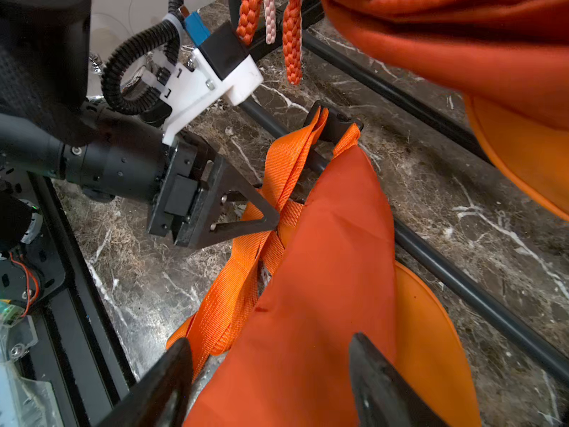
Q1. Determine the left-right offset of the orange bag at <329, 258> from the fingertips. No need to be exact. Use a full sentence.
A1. The side offset from the fingertips to the orange bag at <329, 258> works out to 5 centimeters to the right.

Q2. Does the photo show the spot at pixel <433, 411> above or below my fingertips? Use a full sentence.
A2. The spot at pixel <433, 411> appears below the fingertips in the photo.

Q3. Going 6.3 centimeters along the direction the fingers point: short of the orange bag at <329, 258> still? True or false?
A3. true

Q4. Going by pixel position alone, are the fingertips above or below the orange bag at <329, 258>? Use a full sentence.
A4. The fingertips appear below the orange bag at <329, 258> in the photo.

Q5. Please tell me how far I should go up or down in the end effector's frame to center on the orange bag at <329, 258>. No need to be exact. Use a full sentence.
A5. In the end effector's frame, the vertical correction needed to align with the orange bag at <329, 258> is 4 centimeters down.

